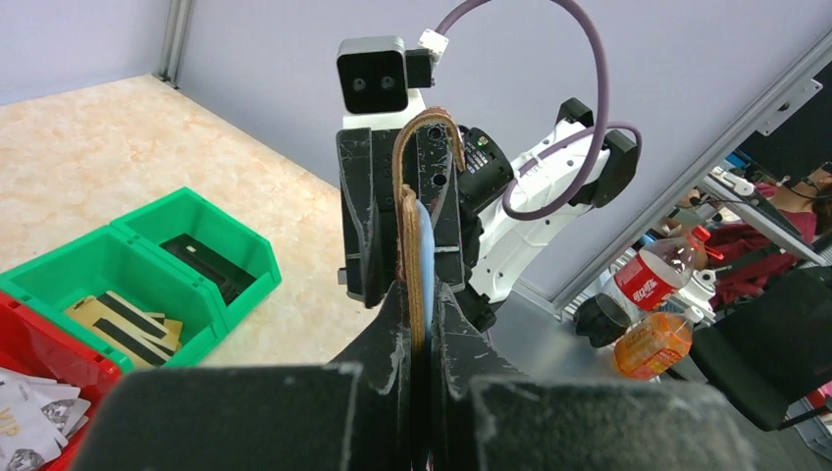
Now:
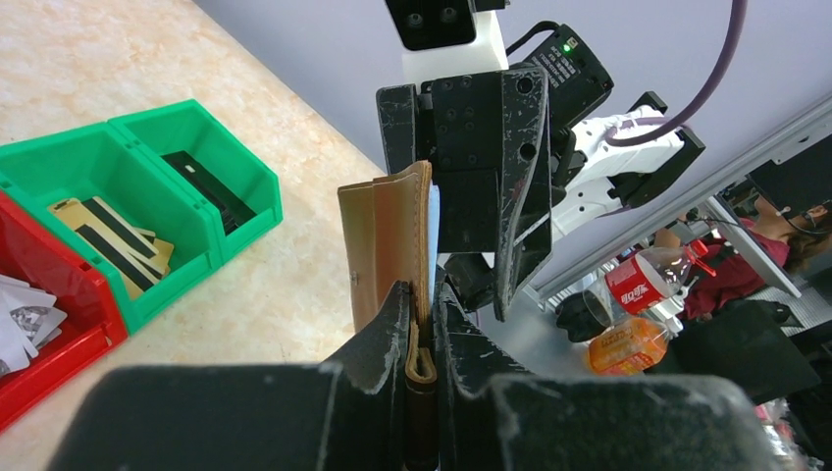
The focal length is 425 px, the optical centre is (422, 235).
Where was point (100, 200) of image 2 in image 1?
[113, 293]
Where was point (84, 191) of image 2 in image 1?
[99, 288]
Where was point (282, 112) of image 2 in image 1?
[274, 177]
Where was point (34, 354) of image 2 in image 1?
[65, 443]
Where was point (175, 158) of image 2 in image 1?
[177, 241]
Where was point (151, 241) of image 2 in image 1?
[161, 323]
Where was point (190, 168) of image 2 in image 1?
[191, 248]
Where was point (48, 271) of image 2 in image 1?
[69, 366]
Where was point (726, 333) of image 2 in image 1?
[777, 308]
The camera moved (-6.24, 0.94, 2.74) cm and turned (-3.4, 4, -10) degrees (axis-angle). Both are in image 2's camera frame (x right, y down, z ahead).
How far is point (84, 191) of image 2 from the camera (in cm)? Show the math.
Match in image 1: (99, 288)
Lens distortion: small
Corrected for the turn = (99, 288) rotated by (3.4, -4, 10) degrees = (48, 202)
Shift in x = 48 - 84 = -36 px
Pixels from centre = 48 - 422 = -374 px
Depth = (focal length * move right - pixels from centre * move ahead) / shift = (425 * (-6.24) - (-374) * 2.74) / (-36) = (-2652 - (-1024.76)) / (-36) = -1627.24 / (-36) = 45.2 cm
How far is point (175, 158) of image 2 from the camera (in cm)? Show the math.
Match in image 1: (177, 241)
Lens distortion: small
Corrected for the turn = (177, 241) rotated by (3.4, -4, 10) degrees = (140, 168)
Shift in x = 140 - 175 = -35 px
Pixels from centre = 140 - 422 = -282 px
Depth = (focal length * move right - pixels from centre * move ahead) / shift = (425 * (-6.24) - (-282) * 2.74) / (-35) = (-2652 - (-772.68)) / (-35) = -1879.32 / (-35) = 53.7 cm
